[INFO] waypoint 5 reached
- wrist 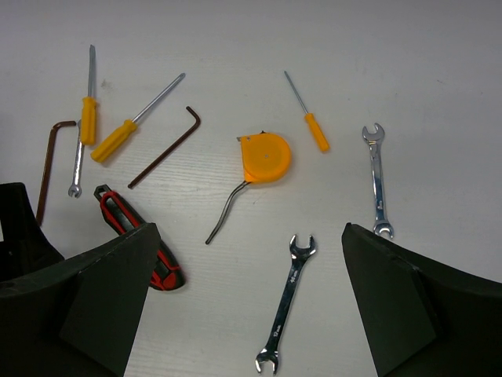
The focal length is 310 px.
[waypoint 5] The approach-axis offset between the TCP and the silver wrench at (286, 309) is 1.3 inches.
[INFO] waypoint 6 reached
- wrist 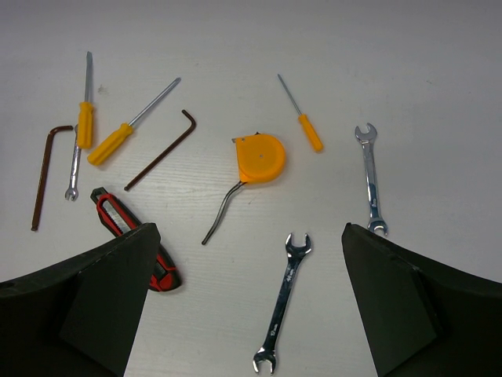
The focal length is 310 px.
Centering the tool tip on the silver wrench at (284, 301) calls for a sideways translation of 1.5 inches to the right.
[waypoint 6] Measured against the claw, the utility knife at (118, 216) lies left.
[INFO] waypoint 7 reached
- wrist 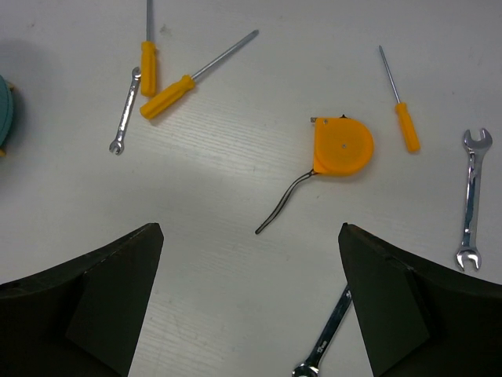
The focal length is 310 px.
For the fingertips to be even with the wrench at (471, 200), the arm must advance 3.8 inches.
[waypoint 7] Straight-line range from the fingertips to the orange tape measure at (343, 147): 7.1 inches.
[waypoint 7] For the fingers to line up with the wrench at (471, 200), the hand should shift 8.1 inches to the right.
